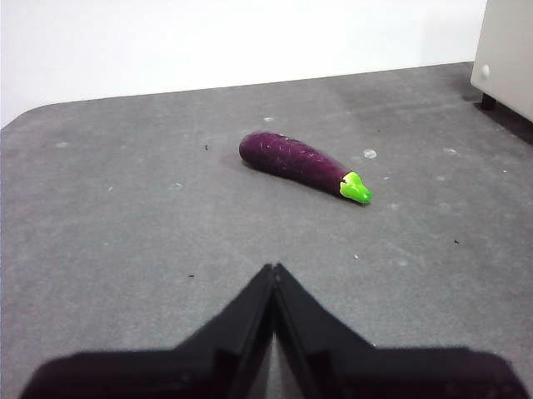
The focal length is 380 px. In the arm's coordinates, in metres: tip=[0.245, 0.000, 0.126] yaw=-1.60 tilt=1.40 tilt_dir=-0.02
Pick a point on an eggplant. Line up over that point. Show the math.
Eggplant: pixel (301, 163)
Where the gripper would land: below the picture
Offset right in the picture ≈ 0.024 m
Offset up in the picture ≈ 0.263 m
Picture right, in the arm's axes = (cos(yaw), sin(yaw)) = (cos(-1.60), sin(-1.60)) = (-0.029, -1.000)
Picture up, in the arm's axes = (-sin(yaw), cos(yaw)) = (1.000, -0.029)
Move = offset right · picture right + offset up · picture up = 0.024 · (-0.029, -1.000) + 0.263 · (1.000, -0.029) = (0.262, -0.032) m
Target = tip + move = (0.245, 0.000) + (0.262, -0.032) = (0.507, -0.032) m
Length of the move = √(0.262² + (-0.032)²) = 0.264 m
Lined up to begin with (within 0.02 m)? 0.264 ≥ 0.02, so no
